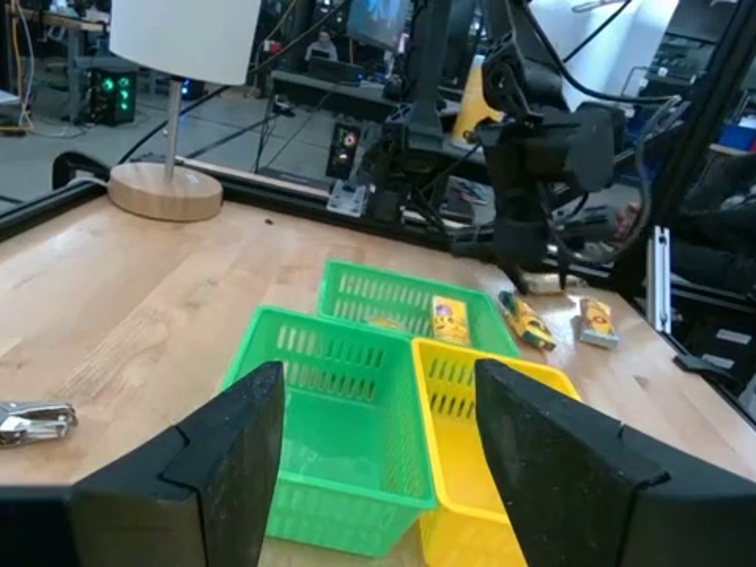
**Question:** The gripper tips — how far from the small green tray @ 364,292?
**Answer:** 36.7 cm

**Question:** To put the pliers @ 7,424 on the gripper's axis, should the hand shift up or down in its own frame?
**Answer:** Down

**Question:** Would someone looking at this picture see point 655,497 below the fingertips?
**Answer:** Yes

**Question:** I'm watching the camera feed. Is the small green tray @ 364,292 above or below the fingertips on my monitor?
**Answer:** Above

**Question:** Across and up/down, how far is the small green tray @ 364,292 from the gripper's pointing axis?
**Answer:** Right by 2.2 cm, down by 10.8 cm

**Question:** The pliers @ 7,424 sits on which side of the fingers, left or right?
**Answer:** Left

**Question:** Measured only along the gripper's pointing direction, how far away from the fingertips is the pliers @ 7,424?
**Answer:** 13.3 cm

